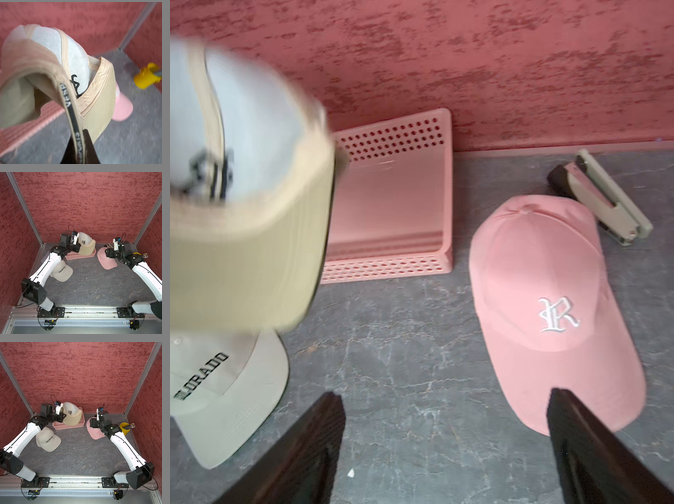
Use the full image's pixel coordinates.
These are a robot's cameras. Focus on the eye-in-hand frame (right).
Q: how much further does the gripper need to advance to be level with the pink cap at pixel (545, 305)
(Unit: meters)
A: 0.179m
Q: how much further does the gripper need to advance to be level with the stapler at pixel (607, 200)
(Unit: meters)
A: 0.318m
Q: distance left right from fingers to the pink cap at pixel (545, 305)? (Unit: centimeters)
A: 10.6cm right
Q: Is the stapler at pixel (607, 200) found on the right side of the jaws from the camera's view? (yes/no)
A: yes
